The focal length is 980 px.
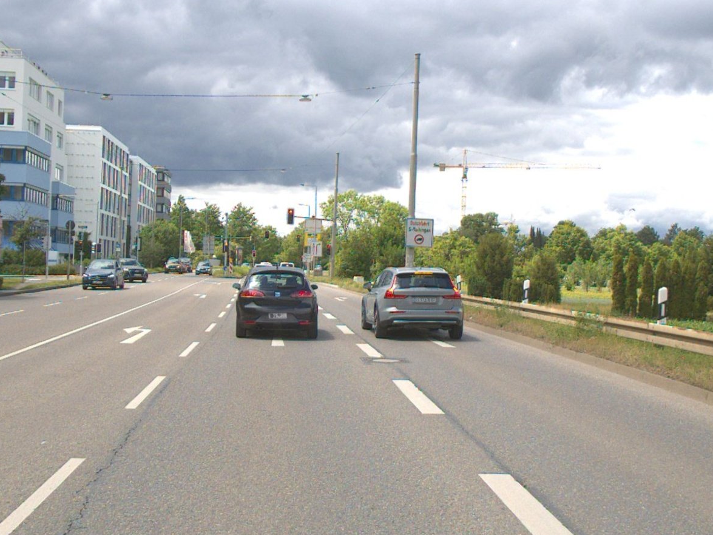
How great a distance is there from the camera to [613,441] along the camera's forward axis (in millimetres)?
8860

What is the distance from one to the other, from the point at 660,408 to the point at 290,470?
16.9ft

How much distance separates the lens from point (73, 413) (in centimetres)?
988

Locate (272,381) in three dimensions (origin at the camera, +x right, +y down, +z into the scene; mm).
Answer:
(-1107, 1431, 12868)

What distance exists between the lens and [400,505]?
644 centimetres

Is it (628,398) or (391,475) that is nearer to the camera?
(391,475)

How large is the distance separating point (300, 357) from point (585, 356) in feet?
15.2

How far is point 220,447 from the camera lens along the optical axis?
27.1ft

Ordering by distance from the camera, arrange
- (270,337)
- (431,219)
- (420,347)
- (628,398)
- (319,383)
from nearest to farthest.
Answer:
(628,398), (319,383), (420,347), (270,337), (431,219)

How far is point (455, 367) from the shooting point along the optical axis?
48.6ft

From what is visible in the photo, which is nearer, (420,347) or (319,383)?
(319,383)

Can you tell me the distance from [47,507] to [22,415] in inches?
153

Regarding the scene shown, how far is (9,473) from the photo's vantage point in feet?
23.0

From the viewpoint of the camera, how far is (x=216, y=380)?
1288 cm

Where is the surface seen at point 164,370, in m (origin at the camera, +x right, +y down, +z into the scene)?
(-2.76, 1.42, 13.95)

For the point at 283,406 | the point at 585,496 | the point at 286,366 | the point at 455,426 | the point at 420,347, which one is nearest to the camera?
the point at 585,496

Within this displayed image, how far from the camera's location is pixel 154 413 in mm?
10092

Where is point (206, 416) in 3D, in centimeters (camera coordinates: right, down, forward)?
(-152, 144, 983)

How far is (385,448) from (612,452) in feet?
6.24

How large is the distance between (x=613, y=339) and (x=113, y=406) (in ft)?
29.5

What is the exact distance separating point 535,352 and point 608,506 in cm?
1114

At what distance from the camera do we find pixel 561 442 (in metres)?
8.83

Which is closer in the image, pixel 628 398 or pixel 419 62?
pixel 628 398
